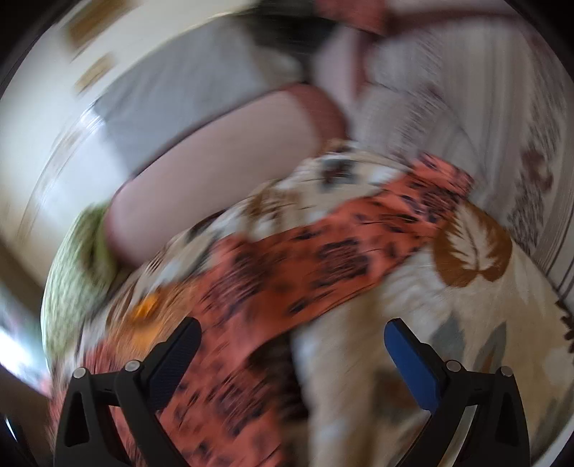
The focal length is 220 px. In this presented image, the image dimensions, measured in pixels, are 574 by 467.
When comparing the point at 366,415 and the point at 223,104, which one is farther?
the point at 223,104

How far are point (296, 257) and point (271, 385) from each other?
0.512 feet

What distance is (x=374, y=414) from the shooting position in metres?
0.13

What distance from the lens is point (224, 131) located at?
0.50m

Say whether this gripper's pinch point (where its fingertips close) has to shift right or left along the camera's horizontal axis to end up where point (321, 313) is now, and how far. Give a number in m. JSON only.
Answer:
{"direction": "right", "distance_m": 0.027}

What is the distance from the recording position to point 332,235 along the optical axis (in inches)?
11.53

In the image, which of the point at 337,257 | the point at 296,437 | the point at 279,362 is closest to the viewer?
the point at 296,437

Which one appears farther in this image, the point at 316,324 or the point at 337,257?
the point at 337,257

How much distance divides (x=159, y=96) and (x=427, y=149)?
27.95 inches

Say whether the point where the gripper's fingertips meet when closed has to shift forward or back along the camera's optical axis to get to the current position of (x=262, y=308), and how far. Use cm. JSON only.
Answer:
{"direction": "forward", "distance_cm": 7.8}

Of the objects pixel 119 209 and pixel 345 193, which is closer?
pixel 345 193

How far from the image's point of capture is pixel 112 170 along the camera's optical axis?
0.61m

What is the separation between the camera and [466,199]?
0.23 metres

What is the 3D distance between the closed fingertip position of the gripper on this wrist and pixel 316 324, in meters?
0.07

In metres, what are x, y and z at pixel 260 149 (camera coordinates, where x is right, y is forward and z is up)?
(-0.076, 0.508, 0.260)

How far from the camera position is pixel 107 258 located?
1.674ft

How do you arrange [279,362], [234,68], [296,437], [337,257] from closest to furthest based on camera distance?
[296,437] → [279,362] → [337,257] → [234,68]

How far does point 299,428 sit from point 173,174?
0.60 m

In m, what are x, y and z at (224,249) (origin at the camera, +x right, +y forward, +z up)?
(-0.087, 0.281, 0.005)

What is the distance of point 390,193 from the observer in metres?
0.30

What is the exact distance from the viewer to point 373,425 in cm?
12.3

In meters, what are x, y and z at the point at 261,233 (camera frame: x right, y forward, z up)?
(-0.050, 0.373, 0.033)

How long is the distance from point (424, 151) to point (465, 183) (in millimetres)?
100

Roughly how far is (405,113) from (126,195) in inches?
30.20

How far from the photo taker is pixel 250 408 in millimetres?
170

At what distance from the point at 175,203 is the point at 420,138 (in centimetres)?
57.8

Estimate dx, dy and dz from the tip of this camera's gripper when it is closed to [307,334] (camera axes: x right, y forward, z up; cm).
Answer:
(1.4, 6.1, -3.7)
